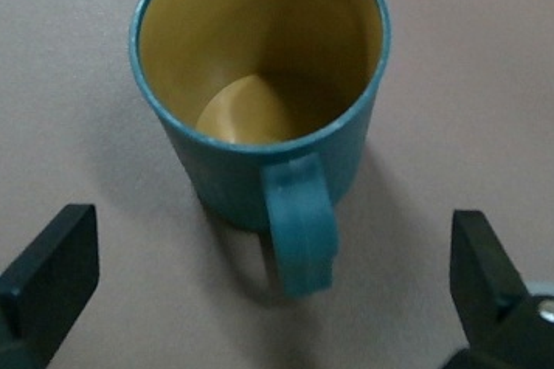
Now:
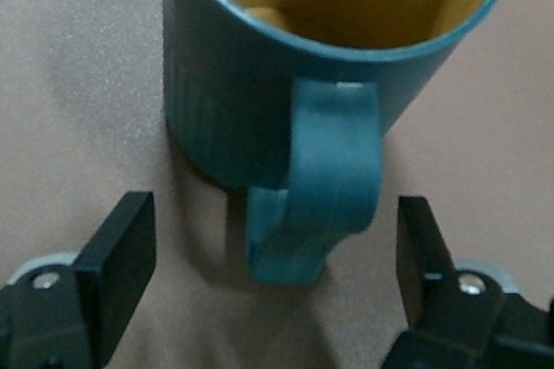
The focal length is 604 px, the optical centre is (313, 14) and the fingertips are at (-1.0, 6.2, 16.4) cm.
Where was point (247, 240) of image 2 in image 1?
[277, 269]
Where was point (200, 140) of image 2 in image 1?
[223, 205]
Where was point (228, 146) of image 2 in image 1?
[241, 208]
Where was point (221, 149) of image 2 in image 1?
[238, 209]
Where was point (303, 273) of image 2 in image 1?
[320, 284]
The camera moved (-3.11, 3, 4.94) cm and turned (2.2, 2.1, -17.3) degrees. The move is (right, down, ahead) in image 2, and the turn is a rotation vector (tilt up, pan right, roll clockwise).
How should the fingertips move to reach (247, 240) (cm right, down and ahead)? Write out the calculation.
Match in image 1: (277, 269)
Lens distortion: small
With the camera's turn undone = (277, 269) rotated by (-2.2, -2.1, 17.3) degrees = (175, 272)
Shift in x = 175 - 247 = -72 px
Pixels from centre = 175 - 313 = -138 px
Depth = (focal length * move right - pixels from centre * move ahead) / shift = (604 * (-3.11) - (-138) * 4.94) / (-72) = (-1878.44 - (-681.72)) / (-72) = -1196.72 / (-72) = 16.6 cm
Right of the camera = (x - centre x) * depth / focal length = (247 - 313) * 16.6 / 604 = -1.8 cm
Down from the camera = (y - centre y) * depth / focal length = (240 - 14) * 16.6 / 604 = 6.2 cm
Offset = (right, down, depth) - fingertips = (-1.8, 6.2, 16.6) - (-1.0, 6.2, 16.4) = (-0.8, 0.0, 0.2) cm
Is that point where the fingertips would close? yes
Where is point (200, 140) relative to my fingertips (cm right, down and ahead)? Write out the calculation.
Match in image 1: (223, 205)
Lens distortion: small
With the camera's turn undone = (223, 205) rotated by (-2.2, -2.1, 17.3) degrees = (142, 192)
Shift in x = 142 - 200 = -58 px
Pixels from centre = 142 - 313 = -171 px
Depth = (focal length * move right - pixels from centre * move ahead) / shift = (604 * (-3.11) - (-171) * 4.94) / (-58) = (-1878.44 - (-844.74)) / (-58) = -1033.7 / (-58) = 17.8 cm
Right of the camera = (x - centre x) * depth / focal length = (200 - 313) * 17.8 / 604 = -3.3 cm
Down from the camera = (y - centre y) * depth / focal length = (140 - 14) * 17.8 / 604 = 3.7 cm
Offset = (right, down, depth) - fingertips = (-3.3, 3.7, 17.8) - (-1.0, 6.2, 16.4) = (-2.3, -2.5, 1.4) cm
Is that point where the fingertips would close? no
